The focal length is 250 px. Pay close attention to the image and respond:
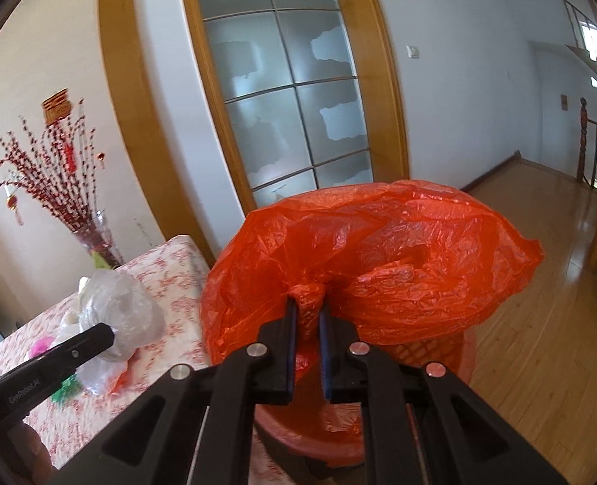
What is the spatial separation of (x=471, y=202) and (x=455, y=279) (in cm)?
5.0

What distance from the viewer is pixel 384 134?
1401 mm

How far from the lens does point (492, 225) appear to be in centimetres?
11.3

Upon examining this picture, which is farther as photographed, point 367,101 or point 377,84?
point 367,101

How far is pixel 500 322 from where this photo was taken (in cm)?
85.0

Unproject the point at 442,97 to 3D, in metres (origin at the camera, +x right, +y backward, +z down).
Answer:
(1.024, -1.346, -1.049)

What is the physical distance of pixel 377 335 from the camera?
0.393 ft

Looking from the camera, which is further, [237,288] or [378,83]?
[378,83]

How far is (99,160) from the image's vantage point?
676 millimetres

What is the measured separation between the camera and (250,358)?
7.5 centimetres

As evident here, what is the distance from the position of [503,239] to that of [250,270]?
5.73 inches

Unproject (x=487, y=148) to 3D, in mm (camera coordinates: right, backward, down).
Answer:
(1941, -1877, -969)

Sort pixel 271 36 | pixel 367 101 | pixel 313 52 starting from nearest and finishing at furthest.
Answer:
pixel 271 36
pixel 313 52
pixel 367 101

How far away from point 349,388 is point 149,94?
41.00 inches

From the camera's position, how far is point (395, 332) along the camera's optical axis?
11.7 cm

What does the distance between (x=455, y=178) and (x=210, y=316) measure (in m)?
2.21

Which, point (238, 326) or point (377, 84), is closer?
point (238, 326)

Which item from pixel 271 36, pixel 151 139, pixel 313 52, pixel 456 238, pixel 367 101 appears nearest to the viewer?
pixel 456 238

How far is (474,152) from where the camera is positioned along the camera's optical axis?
177.5 centimetres

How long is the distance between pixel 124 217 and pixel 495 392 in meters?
1.65

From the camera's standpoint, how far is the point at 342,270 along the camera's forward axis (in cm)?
13.1

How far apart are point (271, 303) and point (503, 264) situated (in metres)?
0.13

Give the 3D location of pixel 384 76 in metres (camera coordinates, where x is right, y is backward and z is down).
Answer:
(0.486, -1.142, -0.959)
